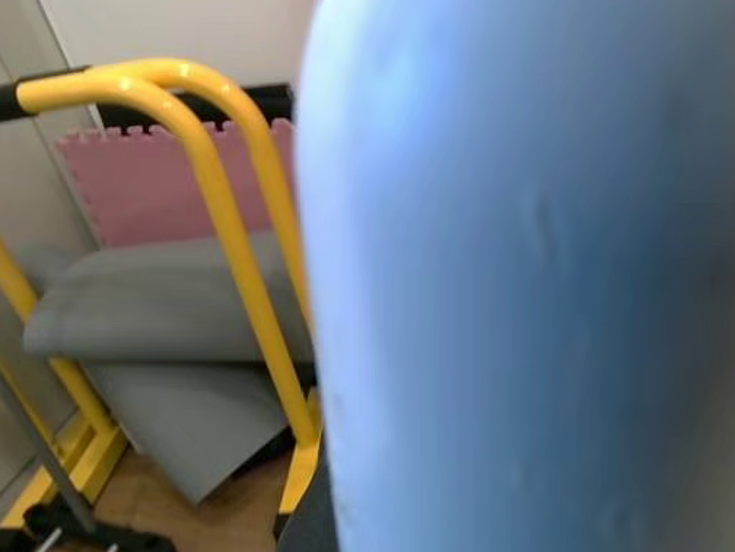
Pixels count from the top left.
distance between the surface at (422, 276) and the surface at (207, 158) - 0.73 metres
distance from the surface at (483, 202) to the surface at (633, 543) - 0.04 metres
estimated depth of the surface at (25, 536) - 0.99 metres
the surface at (422, 276) depth value - 0.05 metres
farthest of the surface at (483, 202) and the surface at (207, 158) - the surface at (207, 158)
d(the surface at (25, 536), the surface at (394, 75)) - 1.18 metres
lens-to-surface at (568, 548) distance - 0.06 metres
